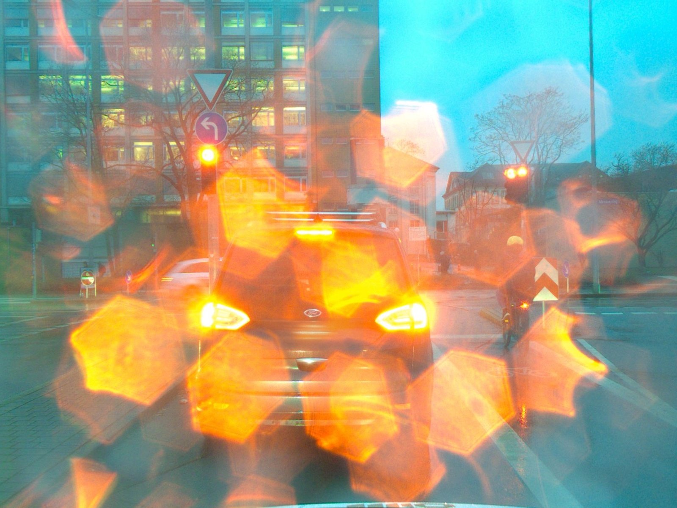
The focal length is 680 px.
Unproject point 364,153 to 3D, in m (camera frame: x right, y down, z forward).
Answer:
(3.03, -10.97, 78.33)

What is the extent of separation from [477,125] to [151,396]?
10859 millimetres

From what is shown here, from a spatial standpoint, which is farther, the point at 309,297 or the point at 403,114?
the point at 403,114

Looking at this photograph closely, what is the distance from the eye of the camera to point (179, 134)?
41.2 ft

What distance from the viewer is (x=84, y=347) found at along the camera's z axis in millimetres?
28591

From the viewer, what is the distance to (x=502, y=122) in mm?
12408

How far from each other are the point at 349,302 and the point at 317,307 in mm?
223

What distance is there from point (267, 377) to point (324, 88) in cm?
903

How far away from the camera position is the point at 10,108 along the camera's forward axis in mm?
78005

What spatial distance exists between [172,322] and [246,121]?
377 centimetres

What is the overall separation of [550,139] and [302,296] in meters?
11.9

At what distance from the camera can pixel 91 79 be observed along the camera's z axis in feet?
39.4

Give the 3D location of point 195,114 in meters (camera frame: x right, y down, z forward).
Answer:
(-2.61, -2.43, 12.55)

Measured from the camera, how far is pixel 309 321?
4.70 metres

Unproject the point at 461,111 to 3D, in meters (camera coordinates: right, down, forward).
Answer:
(2.81, -3.10, 15.54)

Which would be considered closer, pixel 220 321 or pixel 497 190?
pixel 220 321

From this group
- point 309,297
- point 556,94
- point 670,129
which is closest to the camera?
point 309,297

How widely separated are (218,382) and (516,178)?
355 inches

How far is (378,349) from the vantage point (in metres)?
4.66

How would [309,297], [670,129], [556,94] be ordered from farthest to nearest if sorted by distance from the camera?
[556,94] → [670,129] → [309,297]

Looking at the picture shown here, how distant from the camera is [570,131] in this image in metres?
12.1

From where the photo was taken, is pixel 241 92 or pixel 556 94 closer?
pixel 241 92

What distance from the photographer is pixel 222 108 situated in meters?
12.6
